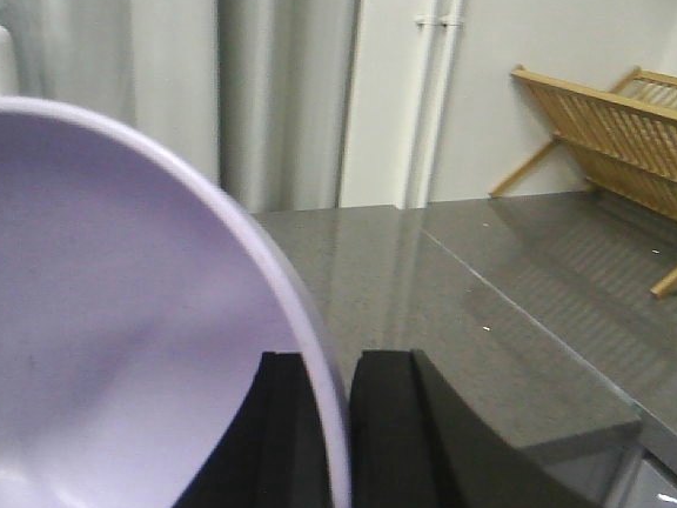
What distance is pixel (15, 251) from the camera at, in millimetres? 151 mm.
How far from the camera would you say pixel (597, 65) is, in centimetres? 118.2 cm.
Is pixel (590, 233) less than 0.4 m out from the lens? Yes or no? No.
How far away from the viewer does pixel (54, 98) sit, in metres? 0.876 m.
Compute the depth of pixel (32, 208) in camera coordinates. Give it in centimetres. 14.4 cm.
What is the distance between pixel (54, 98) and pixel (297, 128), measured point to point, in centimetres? 39.8 cm.
